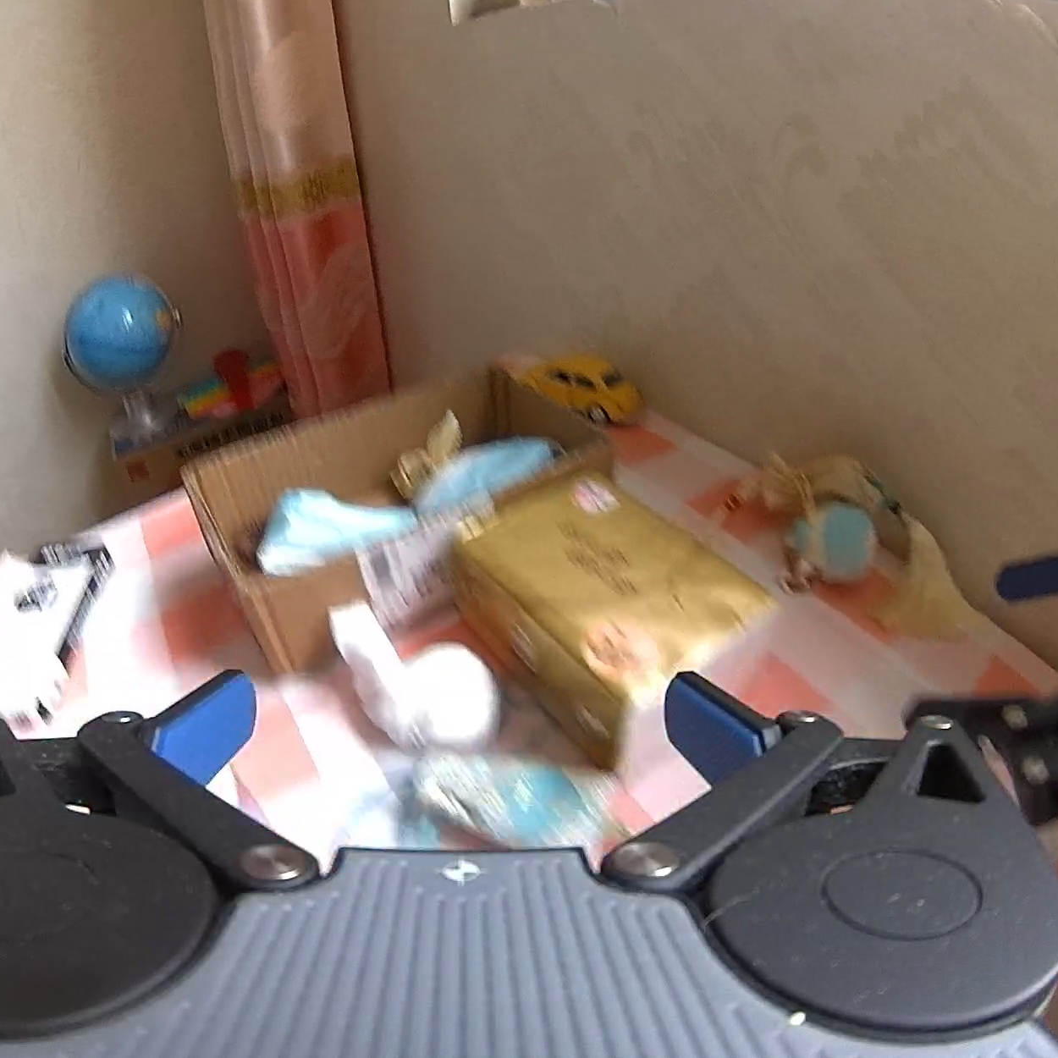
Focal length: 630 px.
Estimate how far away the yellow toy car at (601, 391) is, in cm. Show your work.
Real span ≈ 9.0 cm
Edge pixels: (545, 362), (639, 412)
Apparent span = √((639 - 545)² + (412 - 362)²) = 106 px
Depth = focal length · real span / apparent span = 630 · 9.0 / 106 = 53.5 cm
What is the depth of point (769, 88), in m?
0.288
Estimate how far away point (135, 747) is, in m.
0.081
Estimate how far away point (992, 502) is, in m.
0.273
